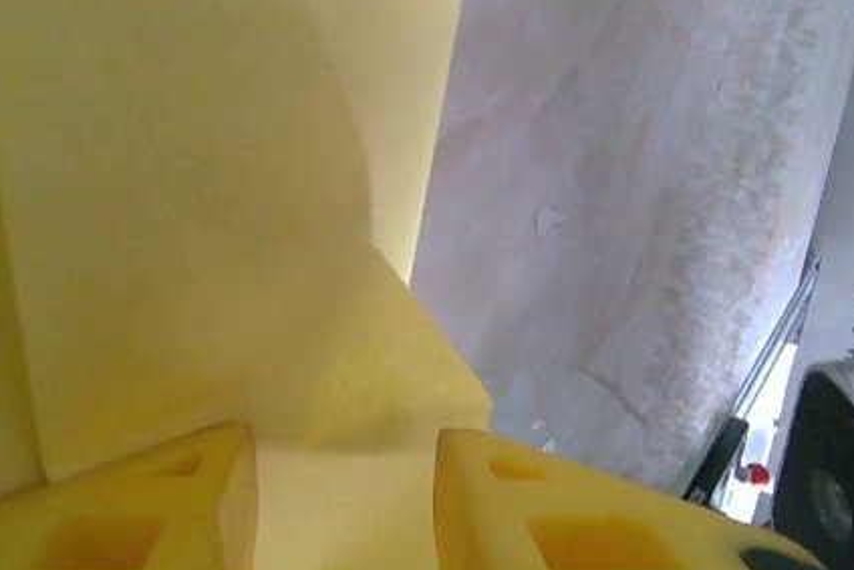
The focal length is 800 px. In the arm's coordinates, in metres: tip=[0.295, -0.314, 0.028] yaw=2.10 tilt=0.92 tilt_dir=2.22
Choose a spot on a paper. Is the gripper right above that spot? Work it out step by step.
Paper: at (111, 91)
Spot straight below the gripper: (287, 436)
Gap right in the picture ≈ -0.018 m
Gap up in the picture ≈ 0.048 m
Picture right, in the arm's axes = (cos(yaw), sin(yaw)) = (cos(2.10), sin(2.10)) = (-0.505, 0.863)
Picture up, in the arm's axes = (-sin(yaw), cos(yaw)) = (-0.863, -0.505)
Move = gap right × picture right + gap up × picture up = -0.018 × (-0.505, 0.863) + 0.048 × (-0.863, -0.505) = (-0.032, -0.040) m
Target = tip + move = (0.295, -0.314) + (-0.032, -0.040) = (0.263, -0.354) m
Length of the move = √((-0.032)² + (-0.040)²) = 0.051 m
Lined up (within 0.02 m)? 0.051 ≥ 0.02, so no
